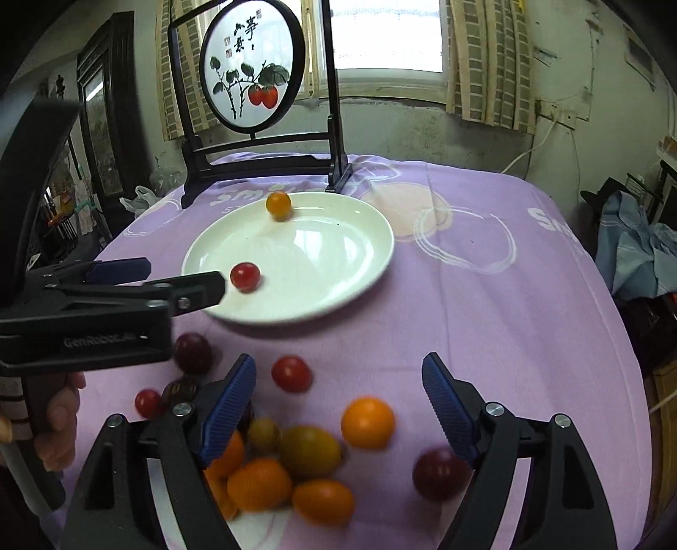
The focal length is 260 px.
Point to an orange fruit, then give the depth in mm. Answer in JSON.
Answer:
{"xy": [368, 422], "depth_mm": 152}

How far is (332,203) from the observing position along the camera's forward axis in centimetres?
37.5

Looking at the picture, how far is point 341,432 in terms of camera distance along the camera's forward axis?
17.5 centimetres

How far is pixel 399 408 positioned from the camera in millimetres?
185

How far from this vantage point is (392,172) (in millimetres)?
480

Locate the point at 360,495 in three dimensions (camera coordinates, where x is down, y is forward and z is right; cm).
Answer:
(14.3, 13.8, 1.4)

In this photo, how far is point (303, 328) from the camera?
24.7cm

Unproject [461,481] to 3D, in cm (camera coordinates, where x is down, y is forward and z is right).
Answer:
(11.7, 11.3, 7.4)

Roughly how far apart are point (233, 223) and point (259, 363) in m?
0.235

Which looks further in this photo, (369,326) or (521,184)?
(521,184)

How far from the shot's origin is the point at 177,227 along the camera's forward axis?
1.341 ft

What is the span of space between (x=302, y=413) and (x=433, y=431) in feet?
0.338

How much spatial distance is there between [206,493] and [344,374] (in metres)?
0.175

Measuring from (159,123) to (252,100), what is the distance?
1.250 meters

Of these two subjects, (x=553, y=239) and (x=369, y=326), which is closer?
(x=369, y=326)

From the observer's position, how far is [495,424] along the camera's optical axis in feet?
0.206

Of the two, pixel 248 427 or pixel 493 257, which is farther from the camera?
pixel 493 257

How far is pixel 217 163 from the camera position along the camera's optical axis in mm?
611
